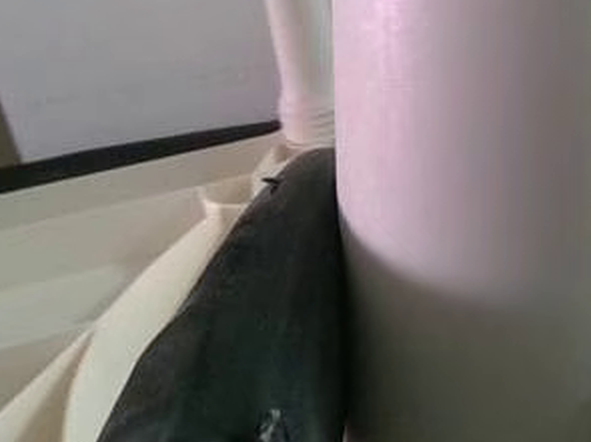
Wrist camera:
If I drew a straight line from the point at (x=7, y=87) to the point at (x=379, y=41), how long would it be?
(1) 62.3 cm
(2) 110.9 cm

1

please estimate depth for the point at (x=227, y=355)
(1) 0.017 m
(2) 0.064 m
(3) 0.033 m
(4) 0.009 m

2

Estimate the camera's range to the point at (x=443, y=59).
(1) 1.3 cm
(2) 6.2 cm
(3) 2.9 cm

2

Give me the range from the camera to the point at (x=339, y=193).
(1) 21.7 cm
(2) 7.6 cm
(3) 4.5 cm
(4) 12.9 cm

2

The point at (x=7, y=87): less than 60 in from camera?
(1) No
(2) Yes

2

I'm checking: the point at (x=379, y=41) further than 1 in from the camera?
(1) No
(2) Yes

2

